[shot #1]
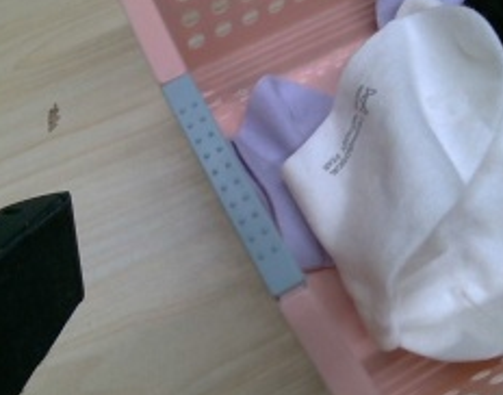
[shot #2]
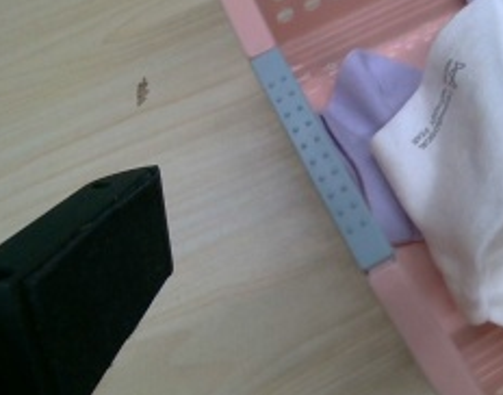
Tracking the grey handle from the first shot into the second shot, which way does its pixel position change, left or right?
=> right
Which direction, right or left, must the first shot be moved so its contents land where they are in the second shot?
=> right
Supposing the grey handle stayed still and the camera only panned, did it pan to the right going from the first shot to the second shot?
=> no
